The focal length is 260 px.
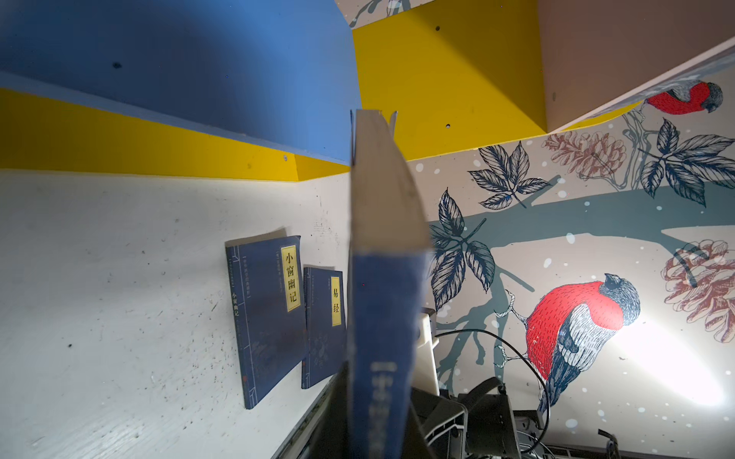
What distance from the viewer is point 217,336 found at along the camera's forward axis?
0.940ft

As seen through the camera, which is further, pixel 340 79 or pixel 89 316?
pixel 340 79

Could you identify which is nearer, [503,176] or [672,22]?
[672,22]

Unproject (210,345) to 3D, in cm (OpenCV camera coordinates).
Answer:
(-16.7, 12.3, 27.8)

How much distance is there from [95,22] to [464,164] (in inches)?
28.98

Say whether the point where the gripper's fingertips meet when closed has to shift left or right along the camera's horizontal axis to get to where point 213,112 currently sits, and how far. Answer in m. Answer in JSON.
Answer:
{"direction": "left", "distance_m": 0.082}

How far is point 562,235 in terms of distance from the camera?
0.644 meters

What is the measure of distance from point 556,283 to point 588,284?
65 mm

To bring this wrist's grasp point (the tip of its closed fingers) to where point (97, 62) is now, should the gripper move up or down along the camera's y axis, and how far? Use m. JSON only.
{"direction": "up", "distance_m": 0.105}

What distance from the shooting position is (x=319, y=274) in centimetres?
49.8

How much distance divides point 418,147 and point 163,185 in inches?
12.57

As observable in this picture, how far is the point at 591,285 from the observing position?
62.5cm

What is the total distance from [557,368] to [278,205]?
0.769 metres

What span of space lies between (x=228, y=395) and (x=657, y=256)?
87.1 centimetres

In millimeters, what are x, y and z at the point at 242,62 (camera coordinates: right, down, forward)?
(-78, -95, 164)

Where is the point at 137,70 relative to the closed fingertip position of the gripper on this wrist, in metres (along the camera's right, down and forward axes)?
(-0.093, -0.109, 0.011)

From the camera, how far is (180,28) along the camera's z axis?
4.94 inches

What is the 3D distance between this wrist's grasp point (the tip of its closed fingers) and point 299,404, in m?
0.402

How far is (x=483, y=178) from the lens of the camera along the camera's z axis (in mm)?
706

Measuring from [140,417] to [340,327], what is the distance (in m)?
0.363

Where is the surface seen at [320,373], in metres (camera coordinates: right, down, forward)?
(-0.081, 0.250, 0.460)

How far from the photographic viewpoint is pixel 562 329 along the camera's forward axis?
2.127 ft

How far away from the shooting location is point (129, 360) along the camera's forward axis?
209 mm

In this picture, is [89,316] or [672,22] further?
[89,316]

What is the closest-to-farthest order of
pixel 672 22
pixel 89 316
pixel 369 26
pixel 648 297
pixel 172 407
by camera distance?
pixel 672 22 < pixel 89 316 < pixel 172 407 < pixel 369 26 < pixel 648 297

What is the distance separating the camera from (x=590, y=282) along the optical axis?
2.051 feet

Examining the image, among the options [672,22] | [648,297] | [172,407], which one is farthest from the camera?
[648,297]
